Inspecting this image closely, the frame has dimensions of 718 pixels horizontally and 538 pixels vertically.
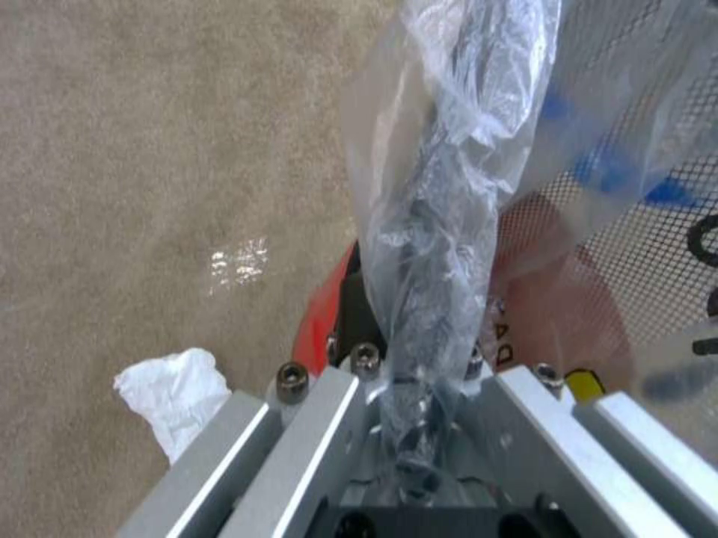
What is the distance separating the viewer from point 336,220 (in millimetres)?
518

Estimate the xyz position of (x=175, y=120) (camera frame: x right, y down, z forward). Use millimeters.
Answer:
(-241, -146, 480)

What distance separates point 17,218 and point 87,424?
0.187m

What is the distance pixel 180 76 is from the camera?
1.634ft

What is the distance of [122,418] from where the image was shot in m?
0.380

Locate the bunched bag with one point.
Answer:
(437, 223)

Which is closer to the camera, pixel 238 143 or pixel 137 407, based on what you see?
pixel 137 407

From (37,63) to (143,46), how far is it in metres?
0.117

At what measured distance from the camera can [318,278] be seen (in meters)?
0.488

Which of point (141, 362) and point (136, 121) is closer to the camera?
point (141, 362)

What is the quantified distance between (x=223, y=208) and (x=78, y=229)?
0.515 ft

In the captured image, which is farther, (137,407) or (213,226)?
(213,226)

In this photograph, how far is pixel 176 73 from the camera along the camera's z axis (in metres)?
0.497

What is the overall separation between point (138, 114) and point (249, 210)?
0.166 m

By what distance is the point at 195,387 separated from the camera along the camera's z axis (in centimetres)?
38.7

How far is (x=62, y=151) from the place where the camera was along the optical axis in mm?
425

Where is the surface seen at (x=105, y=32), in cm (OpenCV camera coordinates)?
(-33.5, -23.5, 48.0)

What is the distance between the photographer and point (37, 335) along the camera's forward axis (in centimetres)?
37.4
